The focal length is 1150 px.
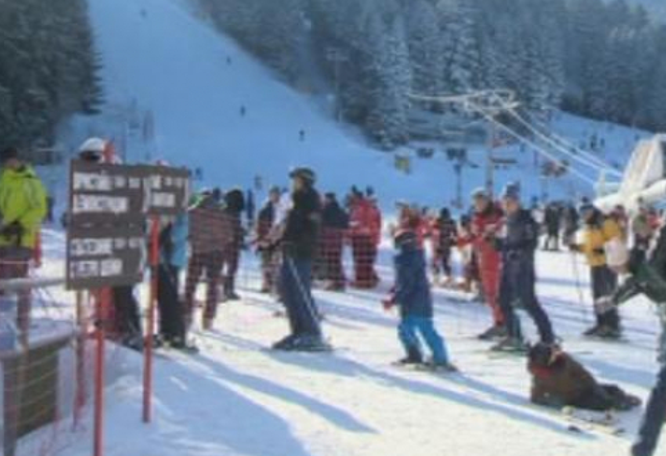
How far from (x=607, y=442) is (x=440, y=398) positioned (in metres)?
1.75

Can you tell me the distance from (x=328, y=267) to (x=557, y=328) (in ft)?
18.5

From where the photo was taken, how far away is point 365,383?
955 cm

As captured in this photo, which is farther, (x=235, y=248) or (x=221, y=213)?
(x=235, y=248)

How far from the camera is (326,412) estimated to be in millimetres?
8182

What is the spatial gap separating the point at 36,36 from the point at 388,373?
4354 cm

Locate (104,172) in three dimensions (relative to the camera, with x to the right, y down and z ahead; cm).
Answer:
(-118, -29, 598)

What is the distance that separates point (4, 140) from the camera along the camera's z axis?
4670cm

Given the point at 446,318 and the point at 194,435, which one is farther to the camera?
the point at 446,318

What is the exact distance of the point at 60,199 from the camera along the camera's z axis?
46.0m

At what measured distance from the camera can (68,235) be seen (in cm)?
567

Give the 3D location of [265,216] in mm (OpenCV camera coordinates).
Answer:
(-1108, -196, 19125)

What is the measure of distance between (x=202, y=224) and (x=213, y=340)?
67.9 inches

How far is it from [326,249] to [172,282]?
328 inches

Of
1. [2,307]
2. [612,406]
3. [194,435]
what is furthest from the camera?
[612,406]

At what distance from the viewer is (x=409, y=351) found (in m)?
10.6

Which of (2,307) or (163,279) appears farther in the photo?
(163,279)

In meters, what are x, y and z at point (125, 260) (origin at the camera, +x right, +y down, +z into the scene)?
(-1.10, 0.17, 6.13)

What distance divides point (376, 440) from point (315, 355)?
3744 millimetres

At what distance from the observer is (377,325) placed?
14.1 metres

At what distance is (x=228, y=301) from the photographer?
16397mm

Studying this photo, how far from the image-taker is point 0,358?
5873 millimetres

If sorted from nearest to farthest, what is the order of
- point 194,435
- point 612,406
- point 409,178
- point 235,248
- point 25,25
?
point 194,435
point 612,406
point 235,248
point 25,25
point 409,178
